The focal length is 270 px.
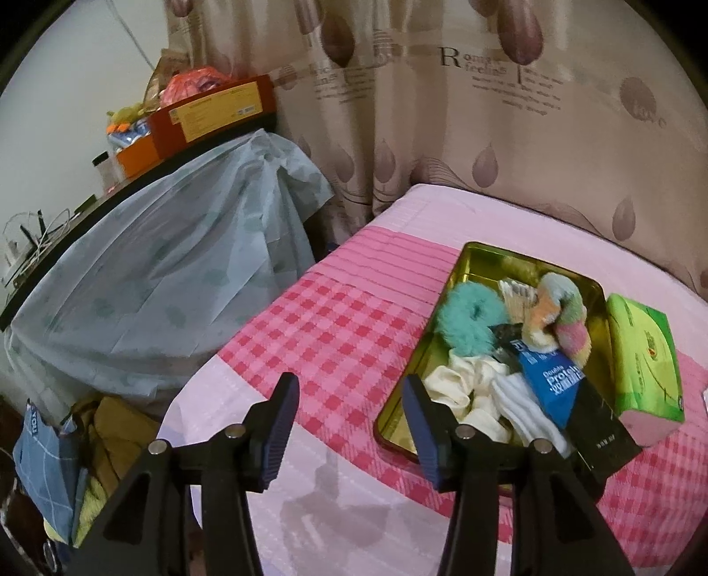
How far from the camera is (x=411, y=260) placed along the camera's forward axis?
1.141ft

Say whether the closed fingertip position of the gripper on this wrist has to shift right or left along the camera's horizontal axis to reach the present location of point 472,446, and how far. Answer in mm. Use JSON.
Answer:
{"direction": "right", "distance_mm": 37}

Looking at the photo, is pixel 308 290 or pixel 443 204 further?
pixel 443 204

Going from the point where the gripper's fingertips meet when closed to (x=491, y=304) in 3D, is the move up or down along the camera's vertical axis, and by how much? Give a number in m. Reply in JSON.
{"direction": "up", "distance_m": 0.035}

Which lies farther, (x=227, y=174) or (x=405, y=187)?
(x=227, y=174)

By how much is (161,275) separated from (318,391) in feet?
1.824

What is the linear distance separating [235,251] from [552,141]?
0.750 m

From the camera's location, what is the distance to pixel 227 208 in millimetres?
618

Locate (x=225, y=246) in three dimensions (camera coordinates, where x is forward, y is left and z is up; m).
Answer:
(0.646, 0.323, 0.153)

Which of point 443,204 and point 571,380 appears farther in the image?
point 443,204

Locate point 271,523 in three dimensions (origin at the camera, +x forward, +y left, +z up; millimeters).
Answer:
(152, 59, -167)

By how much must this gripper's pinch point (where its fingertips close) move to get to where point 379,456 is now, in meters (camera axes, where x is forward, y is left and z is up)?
(0.055, -0.023, -0.082)

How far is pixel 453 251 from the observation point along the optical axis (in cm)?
35.0

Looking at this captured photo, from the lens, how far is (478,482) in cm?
5.3

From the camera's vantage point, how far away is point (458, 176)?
0.473 m

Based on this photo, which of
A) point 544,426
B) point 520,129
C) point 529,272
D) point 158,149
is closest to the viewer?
point 544,426

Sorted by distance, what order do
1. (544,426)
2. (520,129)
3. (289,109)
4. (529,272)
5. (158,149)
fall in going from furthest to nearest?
(289,109)
(158,149)
(520,129)
(529,272)
(544,426)

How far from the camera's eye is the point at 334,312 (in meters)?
0.300

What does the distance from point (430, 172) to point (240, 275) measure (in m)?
0.525

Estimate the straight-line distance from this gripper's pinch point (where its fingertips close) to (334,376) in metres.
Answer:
0.117

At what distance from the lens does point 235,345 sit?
0.932 feet

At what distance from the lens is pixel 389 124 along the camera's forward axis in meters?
0.410

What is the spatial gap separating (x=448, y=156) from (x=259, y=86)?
0.541 meters

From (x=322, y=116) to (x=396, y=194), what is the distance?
8.89 inches

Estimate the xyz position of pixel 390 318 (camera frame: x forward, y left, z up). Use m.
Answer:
(0.283, -0.044, -0.015)

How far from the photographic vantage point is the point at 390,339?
26.4 cm

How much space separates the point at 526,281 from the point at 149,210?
702mm
